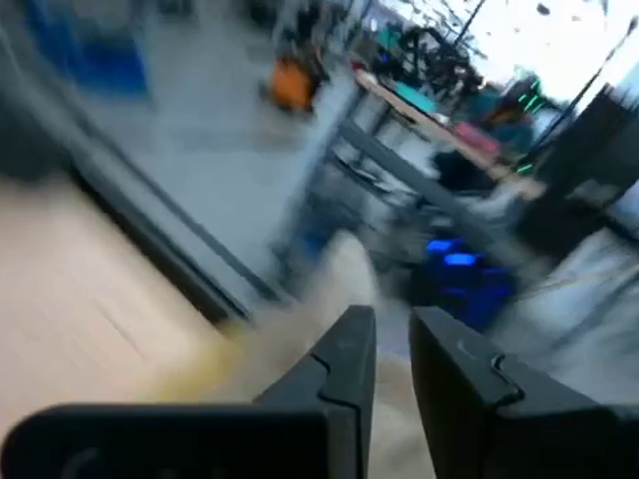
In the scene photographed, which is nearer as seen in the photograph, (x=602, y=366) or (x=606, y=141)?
(x=606, y=141)

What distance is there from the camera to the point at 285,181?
9.359 ft

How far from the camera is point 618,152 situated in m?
2.520

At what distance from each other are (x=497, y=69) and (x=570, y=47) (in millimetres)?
484

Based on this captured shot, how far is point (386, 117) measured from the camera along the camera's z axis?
2.887 metres

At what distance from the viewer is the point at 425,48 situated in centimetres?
333.0

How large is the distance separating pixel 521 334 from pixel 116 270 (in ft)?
9.811

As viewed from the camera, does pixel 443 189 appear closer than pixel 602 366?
Yes

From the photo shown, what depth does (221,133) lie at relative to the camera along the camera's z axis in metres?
3.003

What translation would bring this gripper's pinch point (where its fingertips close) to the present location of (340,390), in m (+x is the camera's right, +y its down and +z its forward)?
(-0.015, 0.002, -0.046)

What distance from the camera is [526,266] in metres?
2.347

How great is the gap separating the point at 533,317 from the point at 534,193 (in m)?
0.922

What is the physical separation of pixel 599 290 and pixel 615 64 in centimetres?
155.9

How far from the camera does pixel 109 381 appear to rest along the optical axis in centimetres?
27.5

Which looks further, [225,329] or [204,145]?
[204,145]

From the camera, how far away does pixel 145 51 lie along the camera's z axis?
3.534m

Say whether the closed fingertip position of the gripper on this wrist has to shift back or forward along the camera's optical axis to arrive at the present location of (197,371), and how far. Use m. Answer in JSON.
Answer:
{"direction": "forward", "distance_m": 0.203}

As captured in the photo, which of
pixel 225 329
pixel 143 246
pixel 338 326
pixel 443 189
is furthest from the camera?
pixel 443 189

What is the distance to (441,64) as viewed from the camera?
10.683 ft

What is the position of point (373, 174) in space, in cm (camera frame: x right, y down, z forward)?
(34.1, -40.3, 269.8)

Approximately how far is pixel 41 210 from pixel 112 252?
0.065m

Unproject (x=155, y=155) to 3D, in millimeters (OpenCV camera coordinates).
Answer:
(-856, -442, 2332)

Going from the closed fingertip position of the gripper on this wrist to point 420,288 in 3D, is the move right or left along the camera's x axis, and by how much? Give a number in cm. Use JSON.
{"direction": "right", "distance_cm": 54.8}

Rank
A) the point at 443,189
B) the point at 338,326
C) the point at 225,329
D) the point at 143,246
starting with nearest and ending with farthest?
the point at 338,326, the point at 225,329, the point at 143,246, the point at 443,189

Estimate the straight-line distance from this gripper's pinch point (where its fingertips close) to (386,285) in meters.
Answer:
2.421

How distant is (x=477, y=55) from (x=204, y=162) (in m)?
2.124

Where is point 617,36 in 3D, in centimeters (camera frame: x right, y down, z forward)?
(195.2, -133.4, 269.3)
